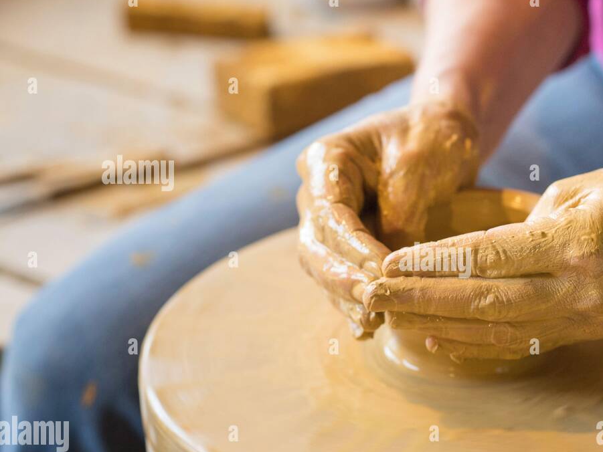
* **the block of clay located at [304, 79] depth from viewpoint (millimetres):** 1030
